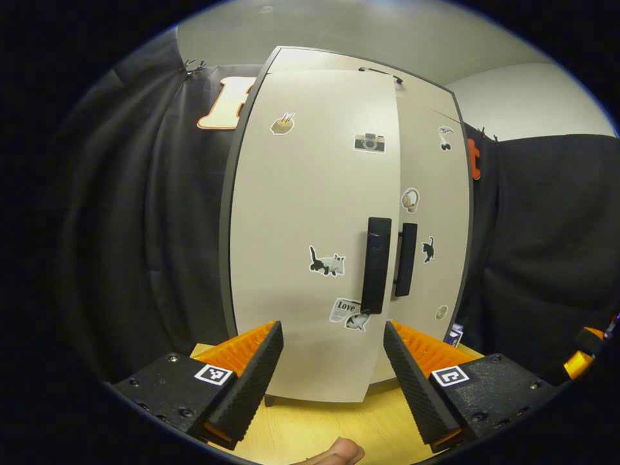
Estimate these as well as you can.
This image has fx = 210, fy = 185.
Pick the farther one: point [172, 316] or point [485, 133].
point [485, 133]

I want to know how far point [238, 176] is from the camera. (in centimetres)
27.5 centimeters

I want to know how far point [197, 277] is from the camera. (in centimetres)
63.4 centimeters

